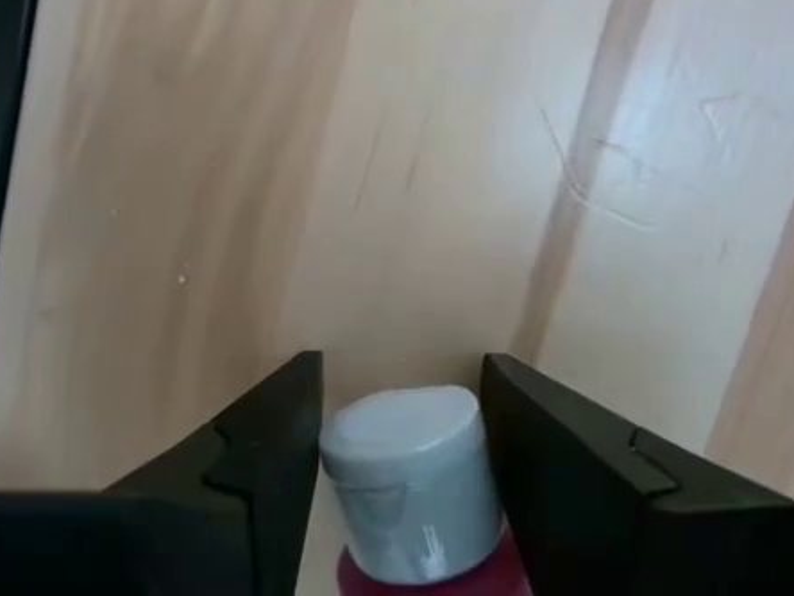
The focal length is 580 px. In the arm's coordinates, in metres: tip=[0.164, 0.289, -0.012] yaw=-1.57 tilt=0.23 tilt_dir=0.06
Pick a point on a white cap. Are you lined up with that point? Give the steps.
White cap: pixel (403, 473)
Going straight down, the gripper lands at: (405, 375)
Gap right in the image ~ -0.003 m
Gap up in the image ~ -0.006 m
Image right, in the arm's axes = (cos(yaw), sin(yaw)) = (cos(-1.57), sin(-1.57)) = (0.001, -1.000)
Image up, in the arm's axes = (-sin(yaw), cos(yaw)) = (1.000, 0.001)
Move = gap right * image right + gap up * image up = -0.003 * (0.001, -1.000) + (-0.006) * (1.000, 0.001) = (-0.006, 0.003) m
Target = tip + move = (0.164, 0.289) + (-0.006, 0.003) = (0.158, 0.292) m
Distance to move = sqrt((-0.006)**2 + 0.003**2) = 0.007 m
Lined up (within 0.02 m)? 0.007 < 0.02, so yes
